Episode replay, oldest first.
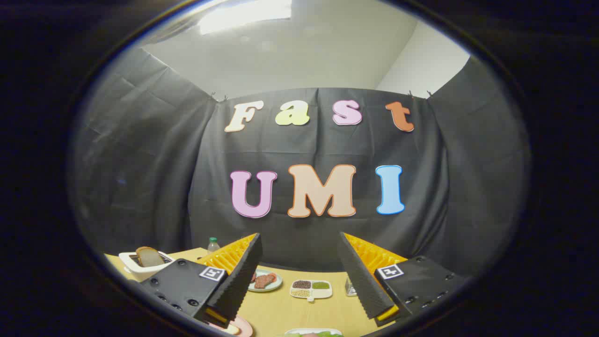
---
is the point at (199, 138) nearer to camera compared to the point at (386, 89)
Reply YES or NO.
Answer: YES.
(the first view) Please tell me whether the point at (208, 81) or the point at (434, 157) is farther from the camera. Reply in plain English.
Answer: The farther one is the point at (208, 81).
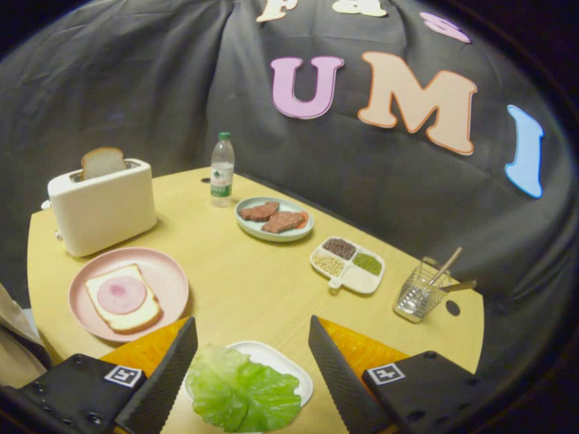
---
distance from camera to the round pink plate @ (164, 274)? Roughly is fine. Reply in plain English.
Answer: It's 322 mm away.
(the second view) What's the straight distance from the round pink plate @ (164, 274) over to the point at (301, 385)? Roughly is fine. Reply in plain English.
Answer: roughly 295 mm
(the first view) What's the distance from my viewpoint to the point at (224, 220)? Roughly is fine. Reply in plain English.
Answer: The point at (224, 220) sits about 803 mm away.
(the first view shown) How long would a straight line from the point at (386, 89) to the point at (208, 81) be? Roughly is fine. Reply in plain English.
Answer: Best guess: 2772 mm.
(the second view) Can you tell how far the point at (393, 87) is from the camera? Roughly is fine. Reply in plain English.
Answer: I'd say 488 mm.
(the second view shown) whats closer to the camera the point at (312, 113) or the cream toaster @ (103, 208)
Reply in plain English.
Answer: The cream toaster @ (103, 208) is nearer the lens.
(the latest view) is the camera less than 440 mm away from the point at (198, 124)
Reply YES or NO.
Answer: NO.
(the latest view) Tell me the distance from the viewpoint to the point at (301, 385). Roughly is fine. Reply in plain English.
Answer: Somewhere near 211 mm.
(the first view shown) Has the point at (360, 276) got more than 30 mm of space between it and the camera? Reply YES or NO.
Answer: YES.
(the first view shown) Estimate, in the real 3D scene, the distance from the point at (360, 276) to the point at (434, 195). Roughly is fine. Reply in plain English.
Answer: 930 mm or so.
